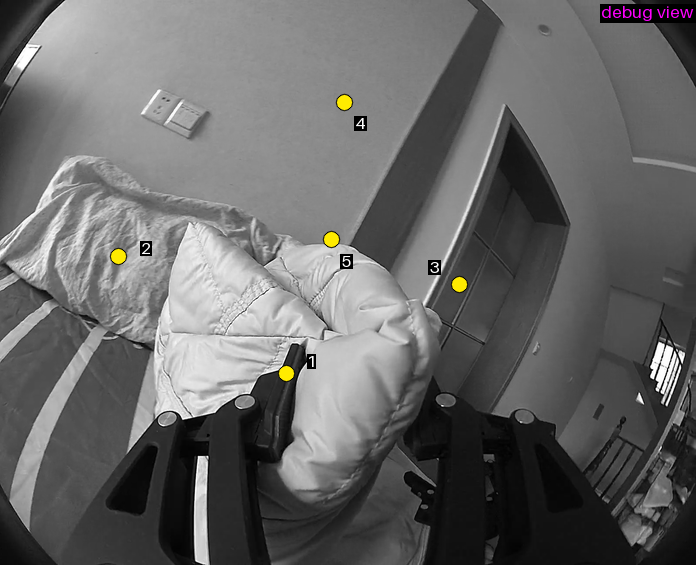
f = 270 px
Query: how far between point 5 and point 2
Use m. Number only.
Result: 0.528
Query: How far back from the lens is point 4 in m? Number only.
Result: 0.632
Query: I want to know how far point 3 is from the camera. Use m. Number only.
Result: 1.365
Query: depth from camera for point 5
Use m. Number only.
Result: 0.719
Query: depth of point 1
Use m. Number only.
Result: 0.088
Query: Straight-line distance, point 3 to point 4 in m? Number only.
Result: 1.090
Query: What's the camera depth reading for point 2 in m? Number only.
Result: 0.362
